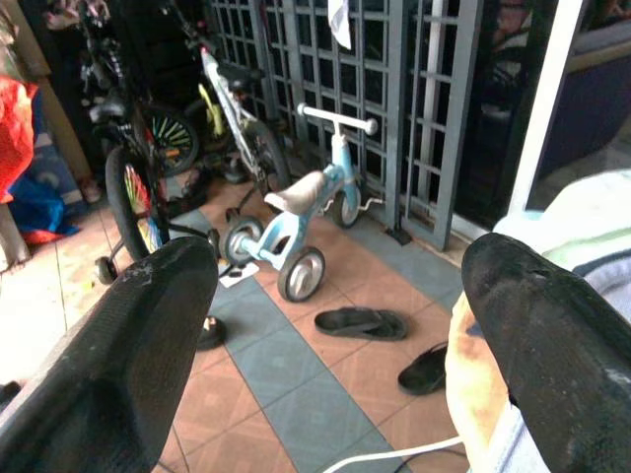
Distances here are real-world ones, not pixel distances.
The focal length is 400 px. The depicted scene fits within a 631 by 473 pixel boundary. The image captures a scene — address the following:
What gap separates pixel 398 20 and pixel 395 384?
923 mm

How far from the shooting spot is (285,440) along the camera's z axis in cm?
87.2

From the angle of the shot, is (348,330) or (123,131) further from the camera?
(123,131)

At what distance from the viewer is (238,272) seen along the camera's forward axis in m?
1.303

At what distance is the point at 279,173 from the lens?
1337mm

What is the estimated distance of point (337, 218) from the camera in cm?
139.4

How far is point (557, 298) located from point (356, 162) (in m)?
1.387

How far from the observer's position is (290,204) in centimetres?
114.9

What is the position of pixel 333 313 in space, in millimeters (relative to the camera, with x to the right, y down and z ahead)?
(36, 217, 1097)

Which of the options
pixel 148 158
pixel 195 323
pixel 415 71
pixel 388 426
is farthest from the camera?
pixel 148 158

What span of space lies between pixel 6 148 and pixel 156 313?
173.8cm

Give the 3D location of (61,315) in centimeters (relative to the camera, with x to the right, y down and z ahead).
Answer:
(-80.1, 25.2, 122.5)

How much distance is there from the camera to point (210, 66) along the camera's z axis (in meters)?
1.580

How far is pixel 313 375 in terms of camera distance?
38.86 inches

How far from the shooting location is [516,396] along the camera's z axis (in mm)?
82

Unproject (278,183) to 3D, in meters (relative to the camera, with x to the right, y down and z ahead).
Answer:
(-0.142, -0.172, 1.353)

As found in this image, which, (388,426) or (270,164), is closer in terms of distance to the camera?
(388,426)

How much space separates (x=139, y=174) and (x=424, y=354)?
3.315 ft

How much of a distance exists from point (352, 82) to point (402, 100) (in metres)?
0.248

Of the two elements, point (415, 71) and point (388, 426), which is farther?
point (415, 71)

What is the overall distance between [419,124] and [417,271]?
443 mm

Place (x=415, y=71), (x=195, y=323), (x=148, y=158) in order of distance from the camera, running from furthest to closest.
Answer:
1. (x=148, y=158)
2. (x=415, y=71)
3. (x=195, y=323)

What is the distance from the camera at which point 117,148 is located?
1.173 m
